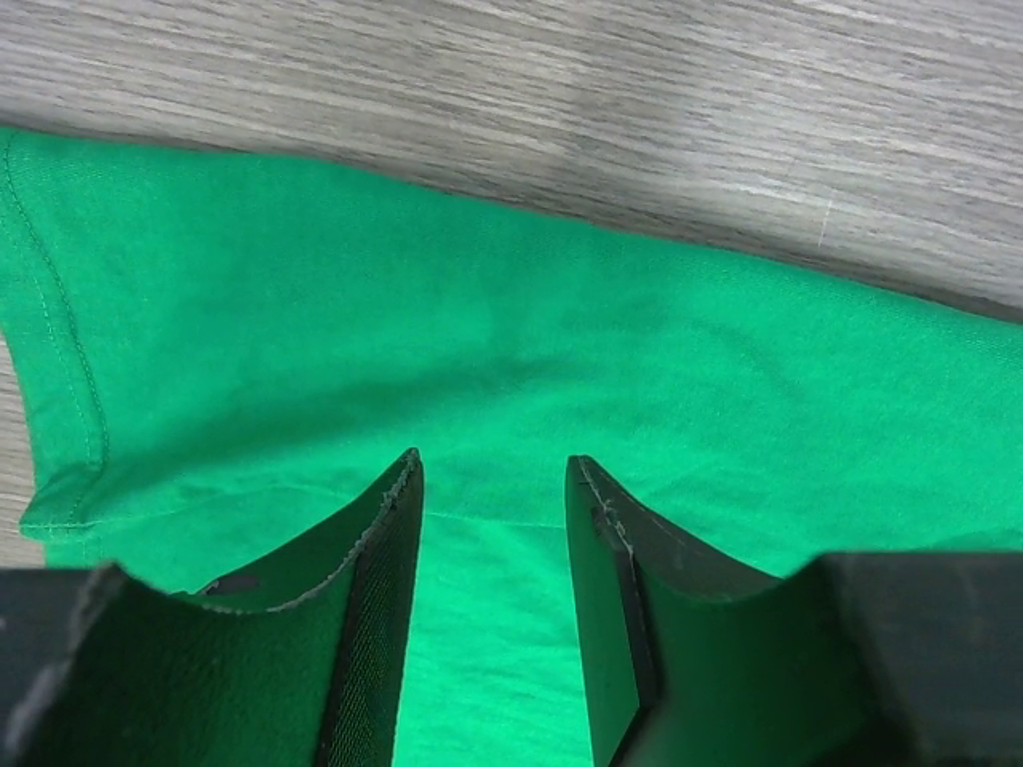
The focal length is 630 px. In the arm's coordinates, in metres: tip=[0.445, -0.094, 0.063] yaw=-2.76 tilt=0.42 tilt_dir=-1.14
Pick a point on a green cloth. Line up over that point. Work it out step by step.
Green cloth: pixel (240, 328)
Spot straight below the gripper: (503, 383)
Error right in the image ≈ -0.076 m
Error up in the image ≈ 0.017 m
Image right, in the arm's axes = (cos(yaw), sin(yaw)) = (cos(-2.76), sin(-2.76)) = (-0.928, -0.372)
Image up, in the arm's axes = (-sin(yaw), cos(yaw)) = (0.372, -0.928)
Move = error right × image right + error up × image up = -0.076 × (-0.928, -0.372) + 0.017 × (0.372, -0.928) = (0.077, 0.012) m
Target = tip + move = (0.445, -0.094) + (0.077, 0.012) = (0.522, -0.082) m
Distance to move = √(0.077² + 0.012²) = 0.078 m
Already lined up (within 0.02 m)? 0.078 ≥ 0.02, so no
